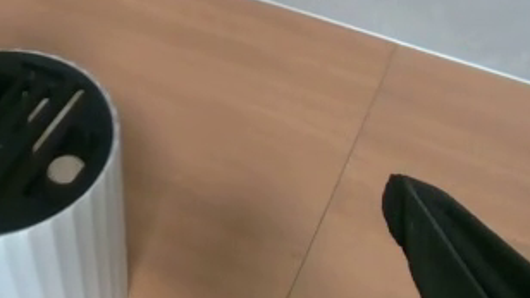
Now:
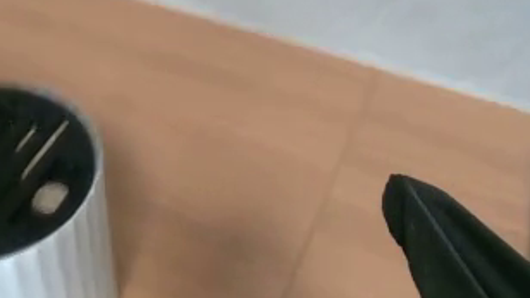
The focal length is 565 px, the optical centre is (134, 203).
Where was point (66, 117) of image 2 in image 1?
[80, 86]
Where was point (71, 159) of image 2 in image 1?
[86, 130]
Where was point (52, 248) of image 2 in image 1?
[67, 223]
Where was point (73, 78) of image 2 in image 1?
[82, 50]
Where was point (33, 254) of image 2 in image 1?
[47, 227]
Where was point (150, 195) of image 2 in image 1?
[161, 172]
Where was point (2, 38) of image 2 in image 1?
[9, 8]
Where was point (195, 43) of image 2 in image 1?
[208, 17]
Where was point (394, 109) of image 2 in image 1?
[413, 88]
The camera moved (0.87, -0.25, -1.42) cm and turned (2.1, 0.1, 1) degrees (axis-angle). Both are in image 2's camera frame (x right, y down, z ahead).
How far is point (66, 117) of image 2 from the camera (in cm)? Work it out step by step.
Same point in image 1: (80, 86)
Lens distortion: small
Without the rotation = (80, 86) rotated by (-2.1, -0.1, -1) degrees = (78, 108)
Shift in x = 78 − 66 = 12 px
Pixels from centre = 78 − 134 = -56 px
Depth = (focal length × move right − pixels from centre × move ahead) / shift = (565 × 0.87 − (-56) × (-1.42)) / 12 = (491.55 − 79.52) / 12 = 412.03 / 12 = 34.3 cm
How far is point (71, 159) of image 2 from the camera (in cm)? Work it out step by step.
Same point in image 1: (86, 130)
Lens distortion: small
Without the rotation = (86, 130) rotated by (-2.1, -0.1, -1) degrees = (84, 152)
Shift in x = 84 − 71 = 13 px
Pixels from centre = 84 − 134 = -50 px
Depth = (focal length × move right − pixels from centre × move ahead) / shift = (565 × 0.87 − (-50) × (-1.42)) / 13 = (491.55 − 71) / 13 = 420.55 / 13 = 32.4 cm
